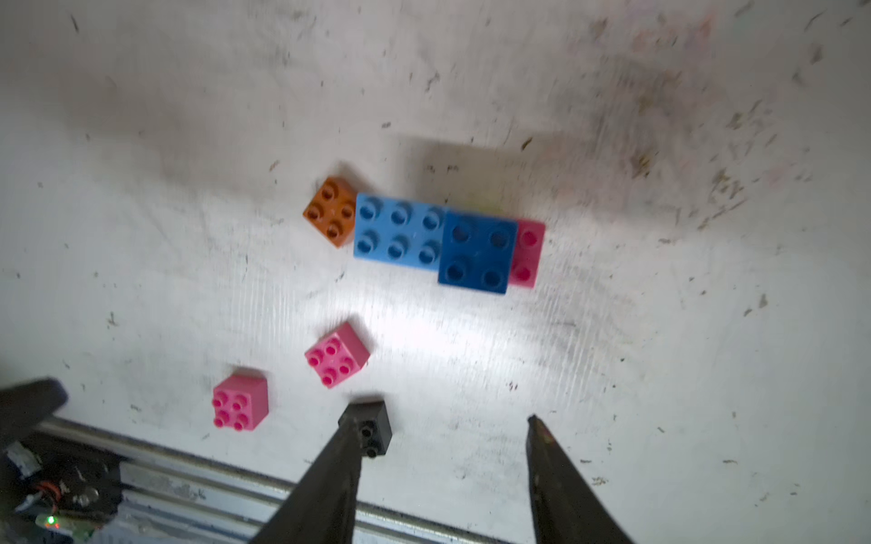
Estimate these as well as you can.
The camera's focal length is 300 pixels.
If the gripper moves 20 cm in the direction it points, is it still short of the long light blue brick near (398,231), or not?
no
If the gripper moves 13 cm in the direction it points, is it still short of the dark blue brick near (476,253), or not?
no
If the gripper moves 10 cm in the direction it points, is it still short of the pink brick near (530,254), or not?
no
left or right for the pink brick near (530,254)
right
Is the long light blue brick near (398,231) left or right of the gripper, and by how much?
2.4 cm to the left
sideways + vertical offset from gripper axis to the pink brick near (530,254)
4.4 cm to the right, 2.2 cm up
